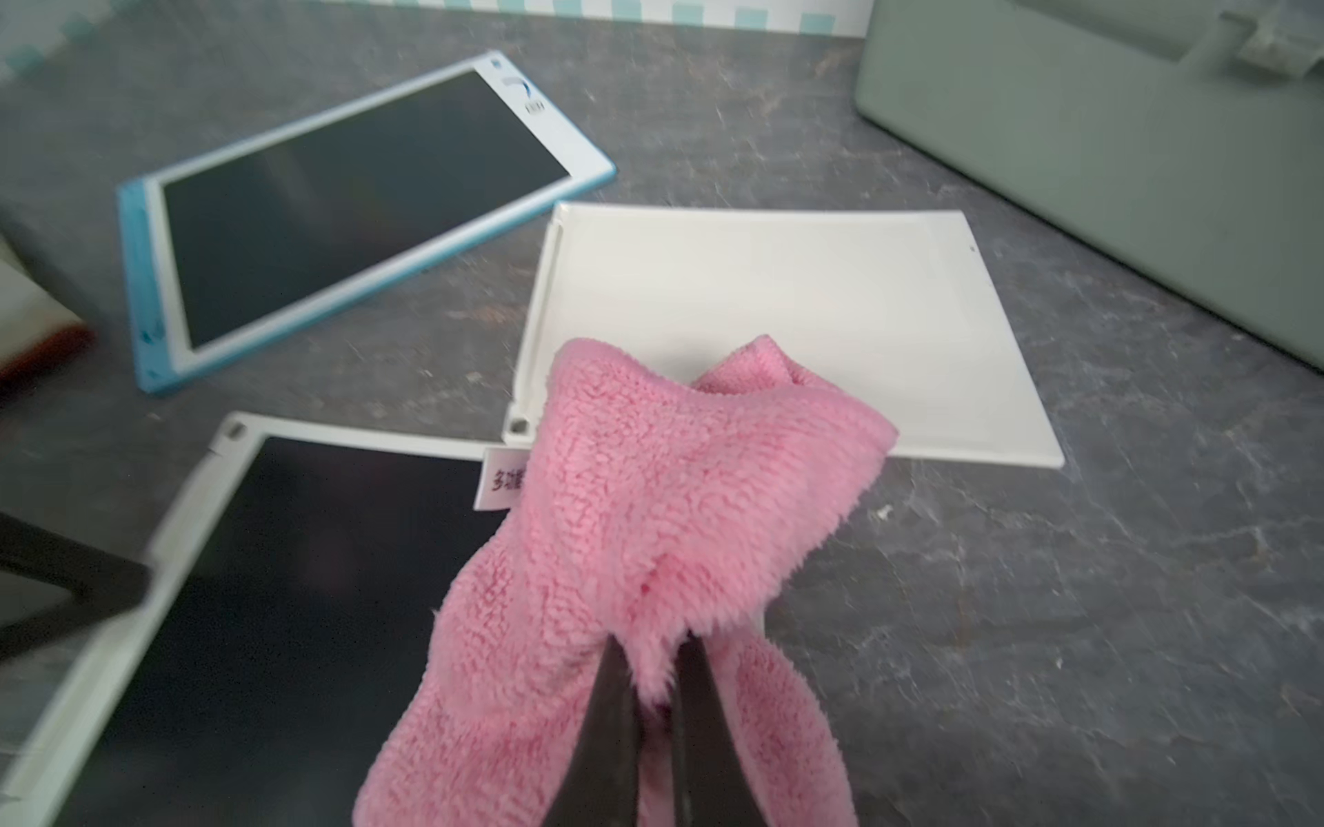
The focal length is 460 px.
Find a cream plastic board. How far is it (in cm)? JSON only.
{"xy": [871, 294], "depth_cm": 26.8}
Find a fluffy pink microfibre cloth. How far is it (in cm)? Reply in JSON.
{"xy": [687, 489], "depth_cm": 9.3}
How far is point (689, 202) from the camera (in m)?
0.32
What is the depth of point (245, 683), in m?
0.18
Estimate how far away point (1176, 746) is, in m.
0.16
